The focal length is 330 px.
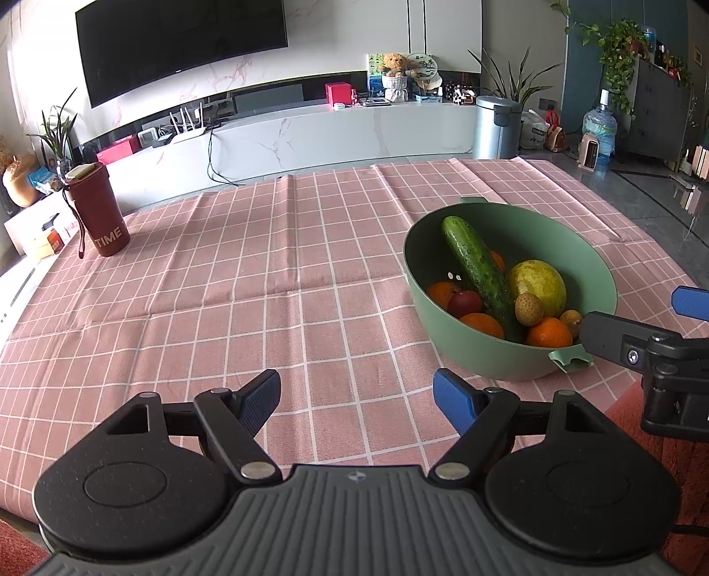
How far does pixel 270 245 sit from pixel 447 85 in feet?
5.929

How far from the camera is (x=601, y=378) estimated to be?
0.242m

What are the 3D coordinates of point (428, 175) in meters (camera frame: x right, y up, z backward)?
(0.131, 0.220, -0.567)

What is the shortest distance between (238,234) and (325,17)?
5.405 feet

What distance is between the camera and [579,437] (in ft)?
0.202

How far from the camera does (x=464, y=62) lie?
1.583 m

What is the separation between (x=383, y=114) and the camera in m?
1.551

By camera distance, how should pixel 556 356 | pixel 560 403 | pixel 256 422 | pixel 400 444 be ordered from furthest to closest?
pixel 400 444
pixel 556 356
pixel 256 422
pixel 560 403

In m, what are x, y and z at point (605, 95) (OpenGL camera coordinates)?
(1.761, 1.421, -1.502)

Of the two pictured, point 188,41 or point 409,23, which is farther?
point 409,23

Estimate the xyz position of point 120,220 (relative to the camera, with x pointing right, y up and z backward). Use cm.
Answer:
(-40.5, 13.0, -45.2)

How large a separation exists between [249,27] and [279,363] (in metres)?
1.747

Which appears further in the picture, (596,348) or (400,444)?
(400,444)

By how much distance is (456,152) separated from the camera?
174.8cm

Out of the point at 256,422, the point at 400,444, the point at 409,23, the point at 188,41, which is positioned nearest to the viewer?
the point at 256,422

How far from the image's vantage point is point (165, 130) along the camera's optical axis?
4.974 feet

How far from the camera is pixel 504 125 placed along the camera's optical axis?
1337mm

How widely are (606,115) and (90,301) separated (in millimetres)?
2768

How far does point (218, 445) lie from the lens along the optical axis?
6.9 cm

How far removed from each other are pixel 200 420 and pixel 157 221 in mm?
578

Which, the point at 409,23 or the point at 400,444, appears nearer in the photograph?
the point at 400,444

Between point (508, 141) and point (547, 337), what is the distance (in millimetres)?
1542

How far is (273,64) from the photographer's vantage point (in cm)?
144.7
